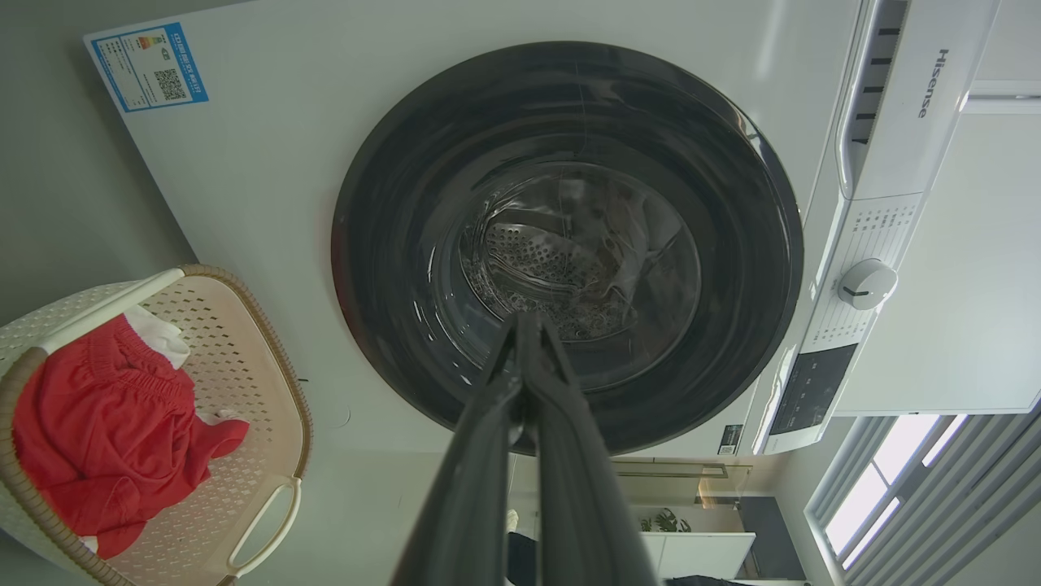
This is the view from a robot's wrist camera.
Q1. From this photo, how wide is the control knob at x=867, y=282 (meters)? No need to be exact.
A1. Around 0.05 meters across.

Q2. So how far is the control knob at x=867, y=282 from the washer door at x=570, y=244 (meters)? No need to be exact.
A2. Looks like 0.33 meters.

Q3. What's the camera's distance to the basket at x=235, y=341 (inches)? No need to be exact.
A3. Its depth is about 17 inches.

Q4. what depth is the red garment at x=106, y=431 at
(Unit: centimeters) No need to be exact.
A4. It's 34 centimeters away.

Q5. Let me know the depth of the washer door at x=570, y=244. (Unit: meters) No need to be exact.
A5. The washer door at x=570, y=244 sits about 0.47 meters away.

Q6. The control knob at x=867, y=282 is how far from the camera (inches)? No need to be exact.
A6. Its depth is about 17 inches.

